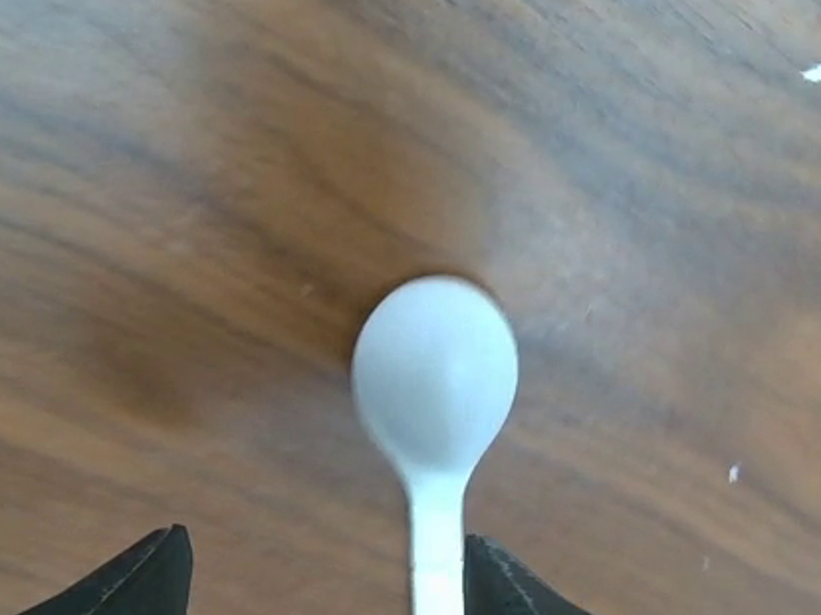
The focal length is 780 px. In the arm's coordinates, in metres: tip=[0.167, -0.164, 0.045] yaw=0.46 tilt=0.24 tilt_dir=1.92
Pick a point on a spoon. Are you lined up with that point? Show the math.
Spoon: at (435, 358)
Going straight down, the gripper lands at: (324, 445)
Offset right in the picture ≈ 0.023 m
Offset up in the picture ≈ 0.026 m
Picture right, in the arm's axes = (cos(yaw), sin(yaw)) = (cos(0.46), sin(0.46)) = (0.896, 0.444)
Picture up, in the arm's axes = (-sin(yaw), cos(yaw)) = (-0.444, 0.896)
Move = offset right * picture right + offset up * picture up = 0.023 * (0.896, 0.444) + 0.026 * (-0.444, 0.896) = (0.009, 0.034) m
New position = tip + move = (0.167, -0.164) + (0.009, 0.034) = (0.176, -0.130) m
Length of the move = sqrt(0.009^2 + 0.034^2) = 0.035 m
Lined up (within 0.02 m)? 0.035 >= 0.02, so no
